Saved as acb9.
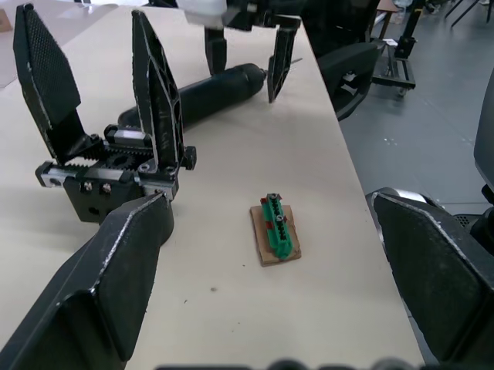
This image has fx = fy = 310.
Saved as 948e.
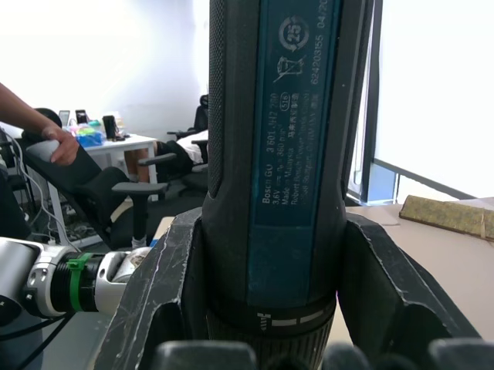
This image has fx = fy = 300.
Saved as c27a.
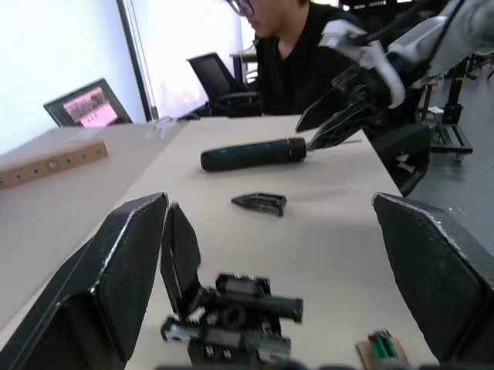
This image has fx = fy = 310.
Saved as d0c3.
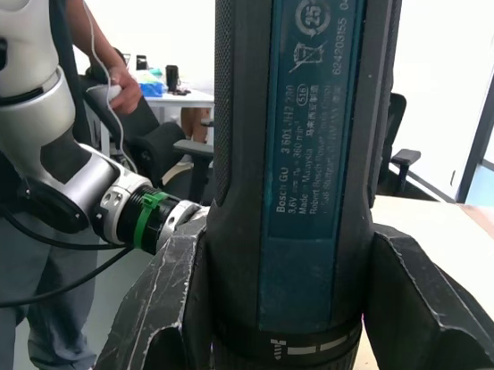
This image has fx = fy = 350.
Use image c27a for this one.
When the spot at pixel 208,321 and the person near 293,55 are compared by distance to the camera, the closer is the spot at pixel 208,321.
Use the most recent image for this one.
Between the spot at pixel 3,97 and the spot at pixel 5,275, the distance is 42.1 cm.
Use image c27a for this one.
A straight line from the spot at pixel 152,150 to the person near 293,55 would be 50.9 cm long.
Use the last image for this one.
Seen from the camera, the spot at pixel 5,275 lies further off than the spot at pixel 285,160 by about 48.4 cm.
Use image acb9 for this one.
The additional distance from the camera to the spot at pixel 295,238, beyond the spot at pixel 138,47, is 8.2 cm.
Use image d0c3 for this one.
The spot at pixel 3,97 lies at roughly 23.9 cm from the camera.
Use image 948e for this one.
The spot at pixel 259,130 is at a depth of 6.2 cm.
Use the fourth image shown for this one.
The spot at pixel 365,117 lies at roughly 6.4 cm from the camera.
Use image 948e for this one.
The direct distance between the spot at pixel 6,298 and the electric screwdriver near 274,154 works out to 32.2 cm.
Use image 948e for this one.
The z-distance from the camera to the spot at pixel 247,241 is 6.9 cm.
